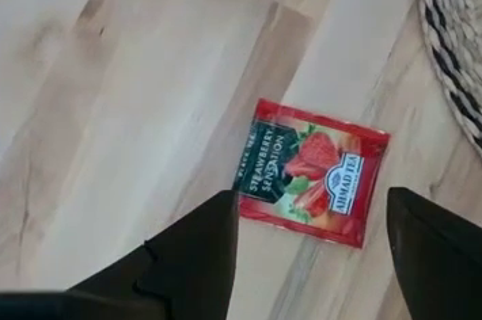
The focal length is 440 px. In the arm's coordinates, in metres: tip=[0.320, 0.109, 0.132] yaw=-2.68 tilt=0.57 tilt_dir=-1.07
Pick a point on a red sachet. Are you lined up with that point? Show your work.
Red sachet: at (308, 170)
Going straight down, the gripper lands at: (301, 222)
Error right in the image ≈ 0.004 m
Error up in the image ≈ 0.028 m
Image right, in the arm's axes = (cos(yaw), sin(yaw)) = (cos(-2.68), sin(-2.68)) = (-0.895, -0.445)
Image up, in the arm's axes = (-sin(yaw), cos(yaw)) = (0.445, -0.895)
Move = error right × image right + error up × image up = 0.004 × (-0.895, -0.445) + 0.028 × (0.445, -0.895) = (0.009, -0.027) m
Target = tip + move = (0.320, 0.109) + (0.009, -0.027) = (0.329, 0.082) m
Length of the move = √(0.009² + (-0.027)²) = 0.028 m
Lined up (within 0.02 m)? 0.028 ≥ 0.02, so no
